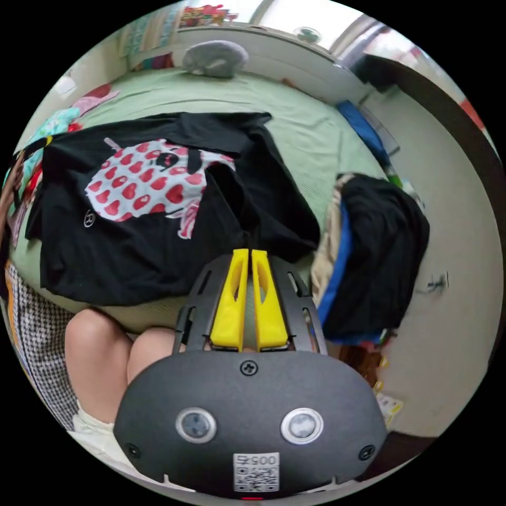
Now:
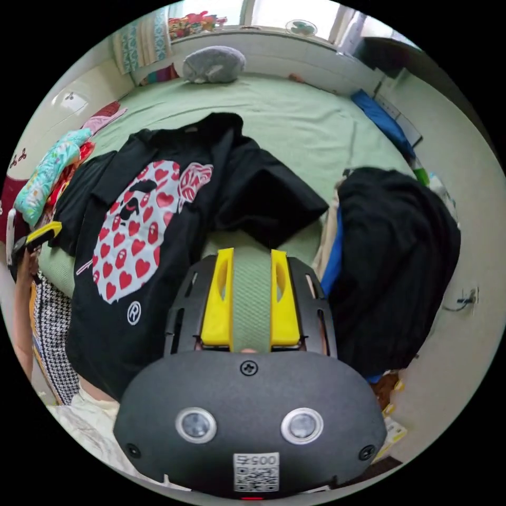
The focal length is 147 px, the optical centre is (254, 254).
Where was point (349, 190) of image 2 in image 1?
[352, 191]
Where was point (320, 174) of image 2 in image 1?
[318, 175]
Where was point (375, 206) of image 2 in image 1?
[373, 204]
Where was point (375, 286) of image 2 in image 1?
[380, 255]
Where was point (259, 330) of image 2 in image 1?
hidden
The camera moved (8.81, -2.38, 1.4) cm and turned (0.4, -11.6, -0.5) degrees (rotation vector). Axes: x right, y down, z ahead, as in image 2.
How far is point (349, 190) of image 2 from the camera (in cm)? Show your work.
Match in image 1: (352, 191)
Lens distortion: too large to triangulate
Depth by eye ≈ 16.1 cm
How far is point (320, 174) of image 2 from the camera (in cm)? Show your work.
Match in image 1: (318, 175)
Lens distortion: too large to triangulate
Depth by eye ≈ 28.2 cm
